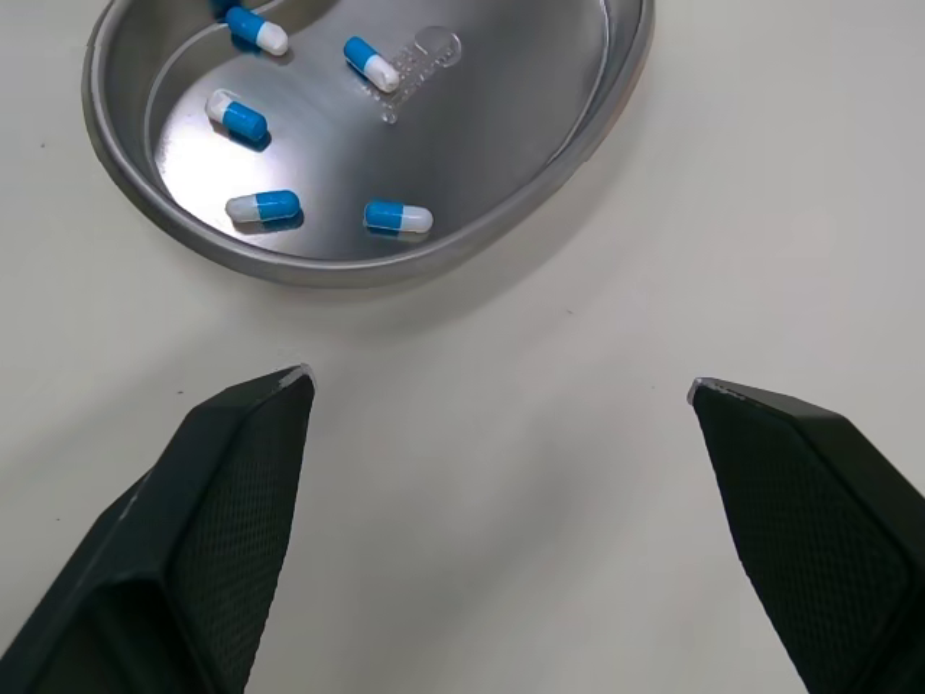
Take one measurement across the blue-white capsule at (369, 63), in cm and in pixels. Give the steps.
Actual size ≈ 2.0 cm
Opposite edges: (347, 44), (396, 87)
Apparent size = sqrt((396 - 347)^2 + (87 - 44)^2) = 65 px
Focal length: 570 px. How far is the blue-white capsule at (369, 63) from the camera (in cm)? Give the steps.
Depth = focal length * actual size / apparent size = 570 * 2.0 / 65 = 17.5 cm
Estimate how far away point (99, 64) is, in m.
0.14
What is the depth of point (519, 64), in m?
0.18
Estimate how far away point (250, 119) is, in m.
0.16
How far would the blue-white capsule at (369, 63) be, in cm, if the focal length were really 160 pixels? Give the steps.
Depth = focal length * actual size / apparent size = 160 * 2.0 / 65 = 4.9 cm
